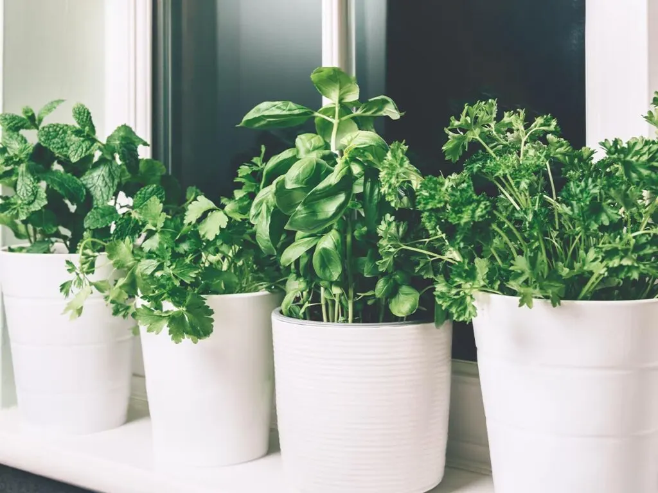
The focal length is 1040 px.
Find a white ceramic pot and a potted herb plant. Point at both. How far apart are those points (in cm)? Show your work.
White ceramic pot: at (214, 386), depth ≈ 76.3 cm
Potted herb plant: at (193, 307), depth ≈ 72.5 cm
Offset in the image plane ≈ 6.2 cm
Depth offset = 76.3 - 72.5 = 3.8 cm
Total distance = √(offset in the image plane² + depth offset²) = √(6.2² + 3.8²) = 7.3 cm
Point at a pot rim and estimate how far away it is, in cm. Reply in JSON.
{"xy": [346, 326], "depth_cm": 67.8}
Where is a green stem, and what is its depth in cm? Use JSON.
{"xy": [350, 271], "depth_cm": 70.0}
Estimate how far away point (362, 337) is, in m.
0.674
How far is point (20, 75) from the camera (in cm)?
96.7
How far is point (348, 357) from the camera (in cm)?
67.7
